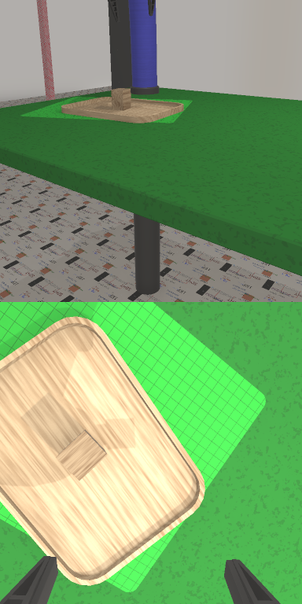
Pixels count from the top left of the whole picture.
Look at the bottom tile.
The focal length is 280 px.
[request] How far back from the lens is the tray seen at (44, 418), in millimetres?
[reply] 287 millimetres.
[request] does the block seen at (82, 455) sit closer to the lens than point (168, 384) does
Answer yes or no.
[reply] Yes.
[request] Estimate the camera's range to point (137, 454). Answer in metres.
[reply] 0.312 metres.
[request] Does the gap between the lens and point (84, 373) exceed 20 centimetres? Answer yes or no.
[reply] Yes.
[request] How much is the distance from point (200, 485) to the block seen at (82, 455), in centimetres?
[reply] 13.9 centimetres.
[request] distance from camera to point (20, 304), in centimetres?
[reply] 27.3 centimetres.
